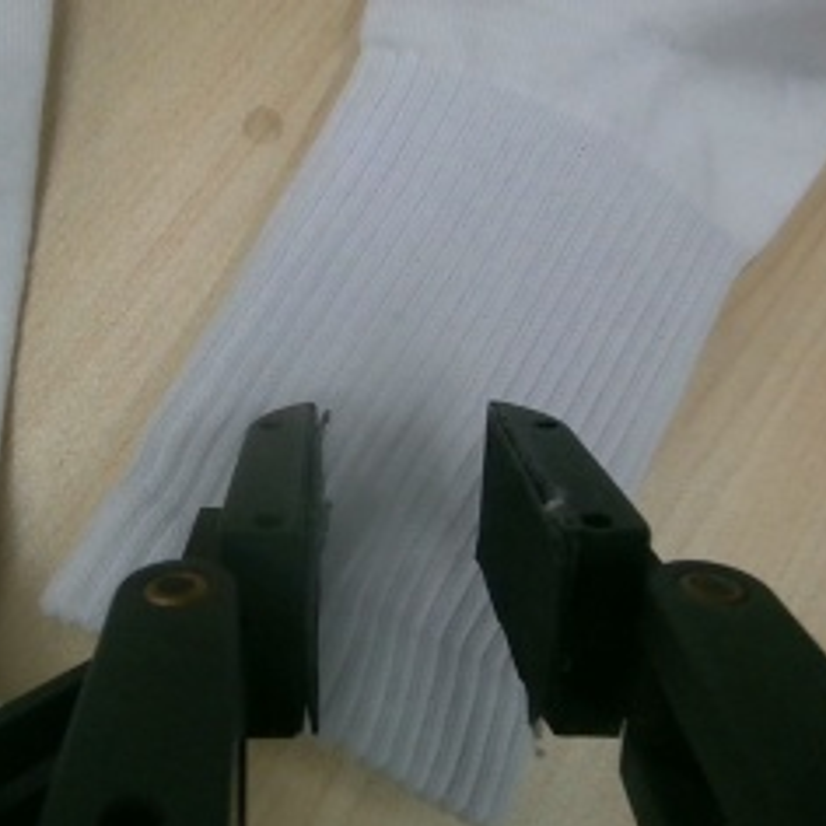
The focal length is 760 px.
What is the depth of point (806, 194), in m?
0.138
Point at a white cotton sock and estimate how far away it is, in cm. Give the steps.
Position in the image: (561, 162)
Opposite edges: (278, 209), (673, 405)
Span in the image = sqrt((673 - 278)^2 + (405 - 209)^2) = 441 px
Actual span: about 7.4 cm
Depth = focal length * actual span / span in the image = 760 * 7.4 / 441 = 12.8 cm
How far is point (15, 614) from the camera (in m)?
0.108
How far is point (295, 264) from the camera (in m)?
0.121
